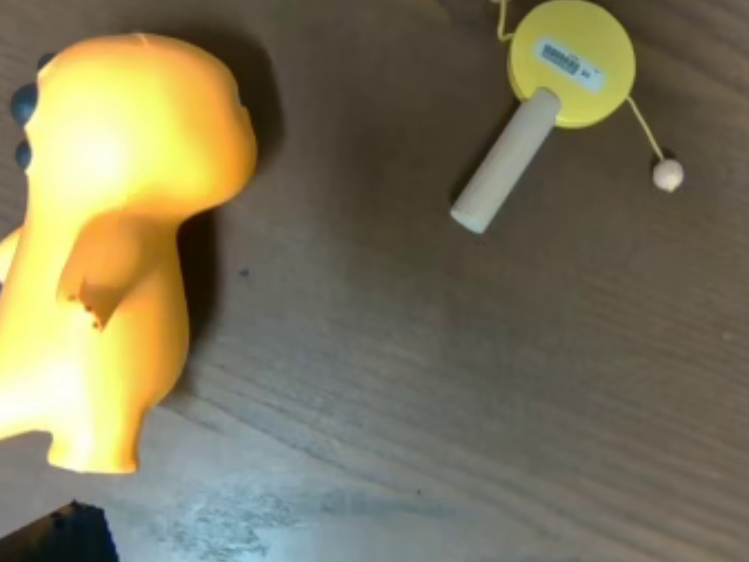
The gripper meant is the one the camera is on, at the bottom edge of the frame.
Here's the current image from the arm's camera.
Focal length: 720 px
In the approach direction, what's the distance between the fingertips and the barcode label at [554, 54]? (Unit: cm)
Approx. 21.8 cm.
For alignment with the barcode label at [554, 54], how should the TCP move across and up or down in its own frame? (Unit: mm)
Right by 42 mm, up by 32 mm.
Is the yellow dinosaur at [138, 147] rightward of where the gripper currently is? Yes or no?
No.
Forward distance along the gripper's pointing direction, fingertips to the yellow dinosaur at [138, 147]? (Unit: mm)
Approx. 140 mm.
